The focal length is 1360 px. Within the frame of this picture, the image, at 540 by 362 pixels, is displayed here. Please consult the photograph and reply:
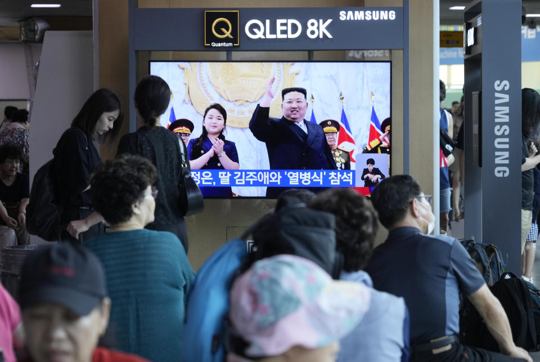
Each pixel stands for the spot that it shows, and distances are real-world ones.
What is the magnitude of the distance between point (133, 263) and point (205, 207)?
657cm

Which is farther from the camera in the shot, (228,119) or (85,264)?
(228,119)

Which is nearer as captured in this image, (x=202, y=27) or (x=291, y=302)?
(x=291, y=302)

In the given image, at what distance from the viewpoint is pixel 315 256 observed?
2.79 meters

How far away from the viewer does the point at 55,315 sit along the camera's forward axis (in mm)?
2310

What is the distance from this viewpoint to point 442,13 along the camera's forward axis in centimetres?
2909

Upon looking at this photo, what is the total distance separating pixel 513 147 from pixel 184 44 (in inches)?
97.1

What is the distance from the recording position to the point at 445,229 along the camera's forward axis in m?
15.8

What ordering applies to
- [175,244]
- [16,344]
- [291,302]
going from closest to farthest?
[291,302]
[16,344]
[175,244]

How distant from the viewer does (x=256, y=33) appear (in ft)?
32.3

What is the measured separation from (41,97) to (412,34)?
300 centimetres

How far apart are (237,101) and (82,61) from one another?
5.35 feet

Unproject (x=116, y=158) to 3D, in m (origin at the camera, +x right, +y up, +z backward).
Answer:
(-0.55, 0.08, -4.84)

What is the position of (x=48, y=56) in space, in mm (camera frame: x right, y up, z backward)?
(-1779, 1003, -10919)

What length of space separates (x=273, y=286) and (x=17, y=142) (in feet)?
47.1

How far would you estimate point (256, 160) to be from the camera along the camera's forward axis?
33.2 feet

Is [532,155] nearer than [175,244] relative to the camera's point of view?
No

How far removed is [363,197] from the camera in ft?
11.1

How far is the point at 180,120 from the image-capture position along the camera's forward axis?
1006 centimetres

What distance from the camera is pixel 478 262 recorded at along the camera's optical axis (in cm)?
773

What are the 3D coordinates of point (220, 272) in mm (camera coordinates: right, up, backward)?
(-108, -199, -2972)

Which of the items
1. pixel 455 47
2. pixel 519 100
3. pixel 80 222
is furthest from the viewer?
pixel 455 47

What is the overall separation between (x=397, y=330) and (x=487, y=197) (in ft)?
19.7
